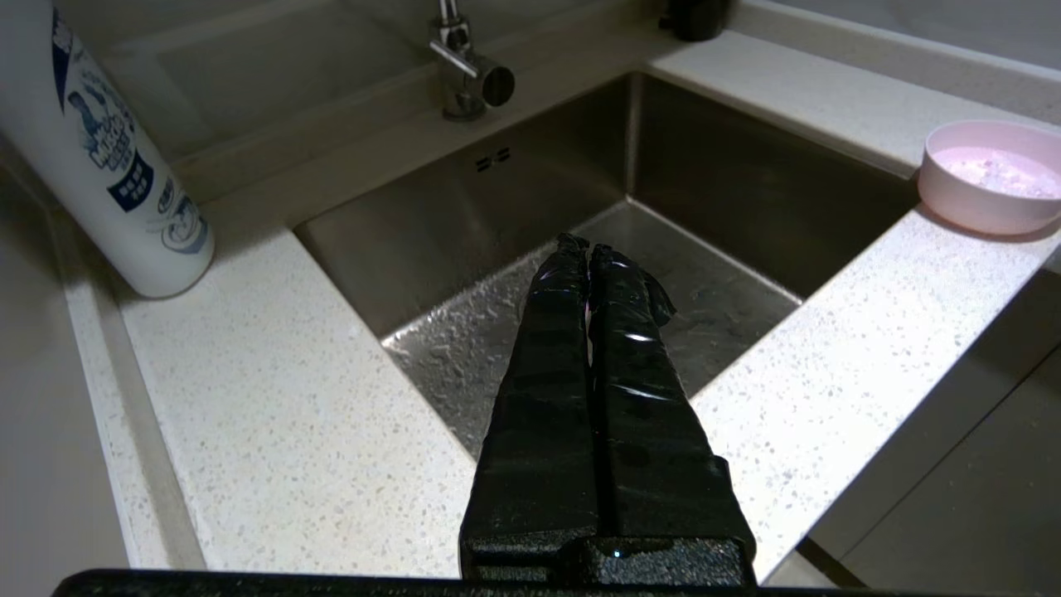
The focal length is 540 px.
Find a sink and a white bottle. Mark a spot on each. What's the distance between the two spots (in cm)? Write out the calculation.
Sink: at (465, 200), depth: about 64.1 cm
White bottle: at (100, 157), depth: about 37.5 cm
Gap across the image: about 22.6 cm
Depth gap = 64.1 - 37.5 = 26.6 cm
Straight-line distance = sqrt(gap across the image^2 + depth gap^2) = sqrt(22.6^2 + 26.6^2) = 34.9 cm
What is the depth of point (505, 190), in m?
0.670
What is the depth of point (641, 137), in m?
0.760
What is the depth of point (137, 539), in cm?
27.1
